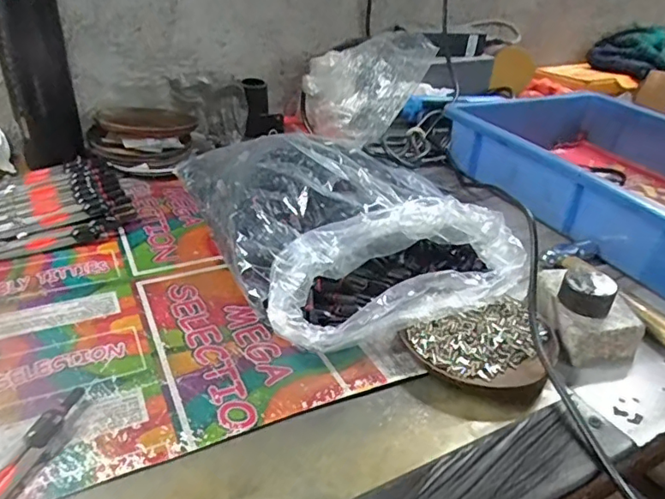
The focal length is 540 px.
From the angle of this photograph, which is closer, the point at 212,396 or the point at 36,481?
the point at 36,481

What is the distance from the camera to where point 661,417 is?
0.363 meters

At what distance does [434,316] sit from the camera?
403 mm

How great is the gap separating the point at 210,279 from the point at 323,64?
1.245ft

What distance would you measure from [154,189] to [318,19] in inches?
13.67

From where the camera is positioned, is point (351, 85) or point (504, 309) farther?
point (351, 85)

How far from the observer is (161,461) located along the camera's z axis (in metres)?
0.304

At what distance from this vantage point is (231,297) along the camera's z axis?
1.433ft

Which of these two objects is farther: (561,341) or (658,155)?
(658,155)

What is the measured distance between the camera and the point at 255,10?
705mm

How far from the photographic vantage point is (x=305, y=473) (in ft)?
1.003

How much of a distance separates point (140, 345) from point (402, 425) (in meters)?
0.191

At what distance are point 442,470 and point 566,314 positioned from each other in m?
0.177

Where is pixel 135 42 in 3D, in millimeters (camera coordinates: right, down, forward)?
(-239, -252, 653)

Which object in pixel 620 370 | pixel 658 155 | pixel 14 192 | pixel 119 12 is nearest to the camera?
pixel 620 370

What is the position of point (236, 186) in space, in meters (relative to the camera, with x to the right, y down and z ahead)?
(-0.085, -0.056, 0.477)

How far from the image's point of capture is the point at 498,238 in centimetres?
45.6

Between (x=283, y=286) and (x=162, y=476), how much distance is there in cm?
14.3

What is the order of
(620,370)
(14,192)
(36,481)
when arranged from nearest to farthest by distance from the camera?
(36,481) < (620,370) < (14,192)

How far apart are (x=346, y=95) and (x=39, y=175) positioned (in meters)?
0.369

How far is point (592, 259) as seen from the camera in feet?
1.731

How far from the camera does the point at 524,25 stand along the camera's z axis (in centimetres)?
97.0

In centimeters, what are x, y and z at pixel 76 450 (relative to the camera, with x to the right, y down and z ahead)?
(-14.6, 11.5, 30.7)
